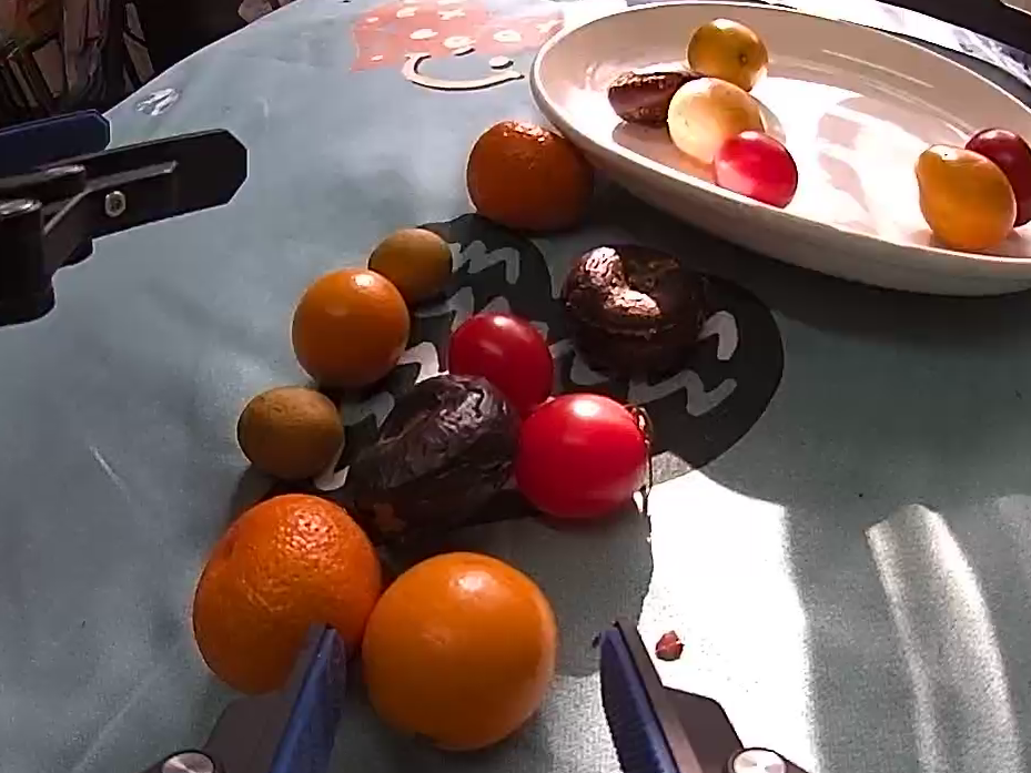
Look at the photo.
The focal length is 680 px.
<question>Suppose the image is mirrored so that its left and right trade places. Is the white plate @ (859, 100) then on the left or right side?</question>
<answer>Left.</answer>
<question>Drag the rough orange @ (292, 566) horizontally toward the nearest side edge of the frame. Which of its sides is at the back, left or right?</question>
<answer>Right.</answer>
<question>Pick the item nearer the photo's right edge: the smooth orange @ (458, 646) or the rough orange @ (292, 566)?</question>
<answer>The smooth orange.</answer>
